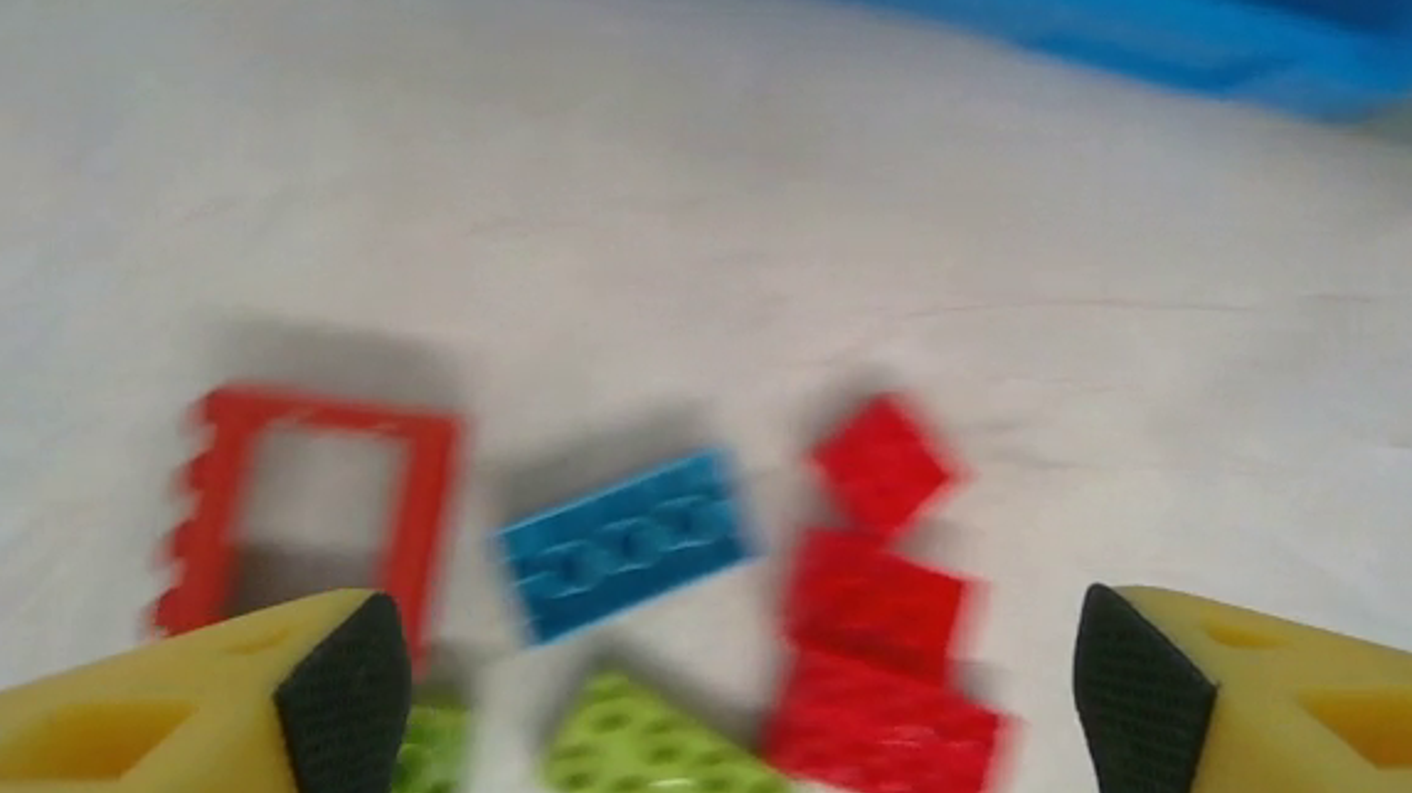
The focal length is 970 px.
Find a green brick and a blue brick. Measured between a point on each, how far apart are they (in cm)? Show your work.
Green brick: pixel (661, 769), depth ≈ 24.5 cm
Blue brick: pixel (624, 543), depth ≈ 25.0 cm
Difference in the image plane ≈ 5.7 cm
Depth difference = 25.0 - 24.5 = 0.5 cm
Distance = sqrt(difference in the image plane^2 + depth difference^2) = sqrt(5.7^2 + 0.5^2) = 5.7 cm
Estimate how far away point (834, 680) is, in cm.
25.6
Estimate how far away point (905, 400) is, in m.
0.29
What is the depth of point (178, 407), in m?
0.25
